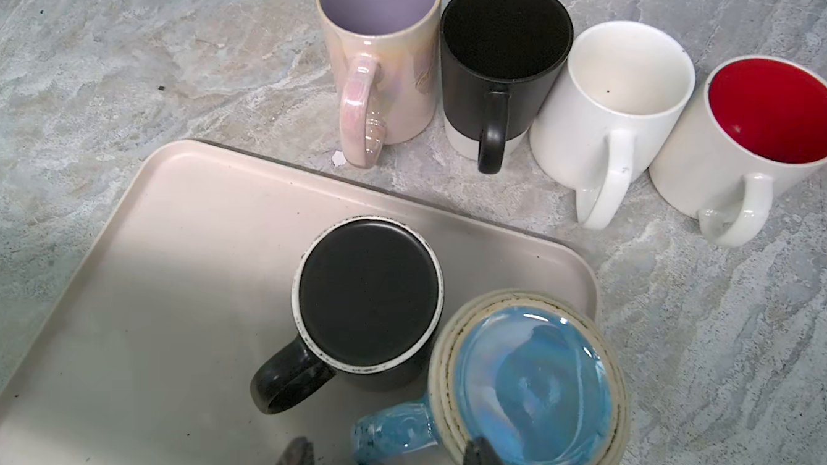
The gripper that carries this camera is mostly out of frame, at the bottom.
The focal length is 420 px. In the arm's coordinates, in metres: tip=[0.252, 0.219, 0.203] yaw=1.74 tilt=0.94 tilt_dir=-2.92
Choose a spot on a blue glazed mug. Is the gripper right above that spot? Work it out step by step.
Blue glazed mug: pixel (532, 402)
Where the gripper would land: (397, 457)
Gap right in the picture ≈ 0.057 m
Gap up in the picture ≈ 0.021 m
Picture right, in the arm's axes = (cos(yaw), sin(yaw)) = (cos(1.74), sin(1.74)) = (-0.168, 0.986)
Picture up, in the arm's axes = (-sin(yaw), cos(yaw)) = (-0.986, -0.168)
Move = gap right · picture right + gap up · picture up = 0.057 · (-0.168, 0.986) + 0.021 · (-0.986, -0.168) = (-0.030, 0.053) m
New position = tip + move = (0.252, 0.219) + (-0.030, 0.053) = (0.222, 0.272) m
Distance to move = √((-0.030)² + 0.053²) = 0.061 m
Lined up (within 0.02 m)? 0.061 ≥ 0.02, so no
